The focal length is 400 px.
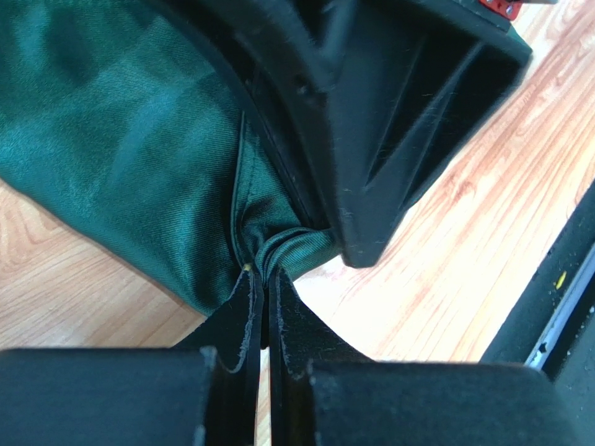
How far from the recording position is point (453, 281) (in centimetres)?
19.6

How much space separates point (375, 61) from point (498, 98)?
0.042 m

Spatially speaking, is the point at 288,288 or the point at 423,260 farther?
the point at 423,260

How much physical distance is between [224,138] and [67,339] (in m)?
0.094

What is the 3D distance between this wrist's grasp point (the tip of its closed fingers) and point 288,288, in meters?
0.032

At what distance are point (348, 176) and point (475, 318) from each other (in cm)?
12.8

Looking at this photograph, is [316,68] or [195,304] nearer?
[316,68]

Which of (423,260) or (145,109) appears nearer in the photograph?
(145,109)

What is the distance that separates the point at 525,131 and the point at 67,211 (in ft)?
0.762

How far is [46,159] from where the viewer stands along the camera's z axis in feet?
0.443

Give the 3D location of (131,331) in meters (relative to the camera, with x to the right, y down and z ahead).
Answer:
(-0.060, 0.039, 0.140)

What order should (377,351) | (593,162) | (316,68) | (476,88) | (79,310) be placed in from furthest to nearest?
(593,162) > (377,351) > (79,310) > (476,88) > (316,68)

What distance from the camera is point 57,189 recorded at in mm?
135

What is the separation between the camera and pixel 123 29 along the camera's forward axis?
15.4cm

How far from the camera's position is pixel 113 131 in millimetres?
146

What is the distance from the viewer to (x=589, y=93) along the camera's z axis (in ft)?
0.843

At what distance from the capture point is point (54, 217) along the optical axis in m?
0.137

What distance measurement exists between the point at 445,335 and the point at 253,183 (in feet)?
0.368

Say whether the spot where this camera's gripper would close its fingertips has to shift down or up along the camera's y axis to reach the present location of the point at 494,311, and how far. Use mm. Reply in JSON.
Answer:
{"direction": "down", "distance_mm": 23}

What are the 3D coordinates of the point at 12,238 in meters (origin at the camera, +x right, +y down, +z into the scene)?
(-0.098, 0.005, 0.131)

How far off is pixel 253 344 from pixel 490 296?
0.523ft

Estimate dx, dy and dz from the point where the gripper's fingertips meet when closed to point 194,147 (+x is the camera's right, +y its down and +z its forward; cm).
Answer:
(-2.9, -5.0, 0.7)

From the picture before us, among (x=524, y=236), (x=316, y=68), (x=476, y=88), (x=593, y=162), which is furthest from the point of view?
(x=593, y=162)

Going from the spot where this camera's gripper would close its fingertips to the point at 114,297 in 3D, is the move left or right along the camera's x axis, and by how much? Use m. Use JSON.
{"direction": "left", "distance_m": 0.054}

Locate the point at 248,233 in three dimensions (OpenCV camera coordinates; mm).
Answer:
(-19, 4, 155)

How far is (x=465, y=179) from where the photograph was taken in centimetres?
20.9

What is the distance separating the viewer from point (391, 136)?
0.111 m
